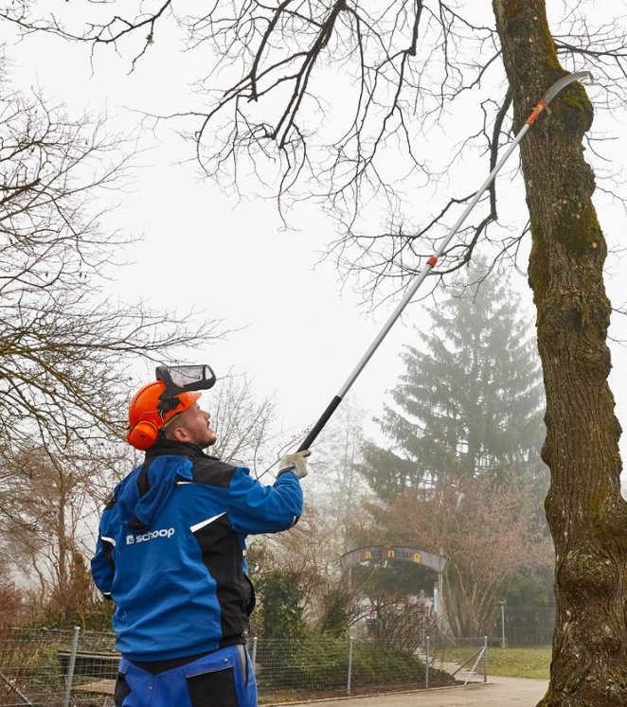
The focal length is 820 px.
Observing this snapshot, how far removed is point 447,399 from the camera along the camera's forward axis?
37.2 meters

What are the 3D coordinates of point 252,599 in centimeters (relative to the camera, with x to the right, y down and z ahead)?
(-23, 92, 305)

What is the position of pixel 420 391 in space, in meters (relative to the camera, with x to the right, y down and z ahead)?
(4.91, 1.75, 37.62)

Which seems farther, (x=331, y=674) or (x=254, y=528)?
(x=331, y=674)

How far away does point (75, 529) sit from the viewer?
16.0m

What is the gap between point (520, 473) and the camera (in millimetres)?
34406

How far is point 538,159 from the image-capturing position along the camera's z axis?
547cm

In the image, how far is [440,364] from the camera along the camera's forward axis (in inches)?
1497

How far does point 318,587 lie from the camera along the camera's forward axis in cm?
1677

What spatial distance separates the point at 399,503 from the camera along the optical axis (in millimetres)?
30859

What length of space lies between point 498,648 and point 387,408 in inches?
483

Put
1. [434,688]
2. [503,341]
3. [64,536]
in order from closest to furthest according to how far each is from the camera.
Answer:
[64,536]
[434,688]
[503,341]

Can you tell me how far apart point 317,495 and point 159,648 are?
39.5 m

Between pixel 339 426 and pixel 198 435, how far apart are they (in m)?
39.2

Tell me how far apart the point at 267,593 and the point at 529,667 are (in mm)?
12064

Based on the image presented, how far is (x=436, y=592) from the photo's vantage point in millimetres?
22797

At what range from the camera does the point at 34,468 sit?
10.2m

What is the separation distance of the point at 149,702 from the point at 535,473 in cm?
3578

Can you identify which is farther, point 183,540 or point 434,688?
point 434,688

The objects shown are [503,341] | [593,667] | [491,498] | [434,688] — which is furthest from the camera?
[503,341]

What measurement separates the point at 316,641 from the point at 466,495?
17396 mm

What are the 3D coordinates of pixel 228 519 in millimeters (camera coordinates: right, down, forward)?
(-303, 592, 2912)
